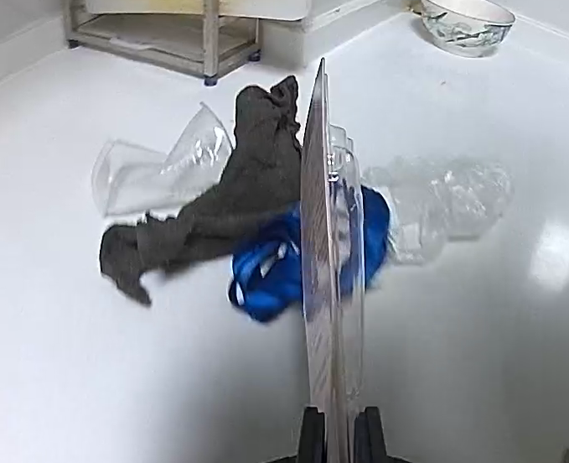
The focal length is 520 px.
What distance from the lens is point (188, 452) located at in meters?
0.213

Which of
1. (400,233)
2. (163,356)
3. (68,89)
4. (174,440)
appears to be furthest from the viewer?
(68,89)

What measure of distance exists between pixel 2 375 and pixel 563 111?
0.569 m

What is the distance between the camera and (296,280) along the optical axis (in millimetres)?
262

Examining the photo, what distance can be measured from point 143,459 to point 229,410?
47 millimetres

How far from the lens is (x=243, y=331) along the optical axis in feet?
0.871

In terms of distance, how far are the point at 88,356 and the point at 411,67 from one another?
443 mm

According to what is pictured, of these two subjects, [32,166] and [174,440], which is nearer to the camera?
[174,440]

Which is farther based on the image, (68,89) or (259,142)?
(68,89)

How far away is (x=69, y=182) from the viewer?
0.353 meters

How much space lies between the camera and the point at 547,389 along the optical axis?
243 millimetres

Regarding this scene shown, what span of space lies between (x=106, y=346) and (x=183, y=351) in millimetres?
42

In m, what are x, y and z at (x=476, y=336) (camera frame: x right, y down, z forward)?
(0.107, 0.058, 0.269)

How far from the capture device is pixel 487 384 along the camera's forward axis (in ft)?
0.806

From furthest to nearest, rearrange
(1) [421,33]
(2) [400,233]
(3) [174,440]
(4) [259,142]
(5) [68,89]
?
(1) [421,33] → (5) [68,89] → (2) [400,233] → (4) [259,142] → (3) [174,440]

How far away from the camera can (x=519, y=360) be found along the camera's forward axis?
258 millimetres

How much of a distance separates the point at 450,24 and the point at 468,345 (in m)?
0.418

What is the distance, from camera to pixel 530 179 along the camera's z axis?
0.391m

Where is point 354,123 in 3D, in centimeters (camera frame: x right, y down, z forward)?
(5.8, -9.2, 42.9)

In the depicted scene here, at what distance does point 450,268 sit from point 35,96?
1.347 ft

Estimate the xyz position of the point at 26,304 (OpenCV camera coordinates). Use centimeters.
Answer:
(-15.1, 3.8, 27.0)

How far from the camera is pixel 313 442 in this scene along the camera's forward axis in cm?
10.1

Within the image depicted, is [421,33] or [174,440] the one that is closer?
[174,440]
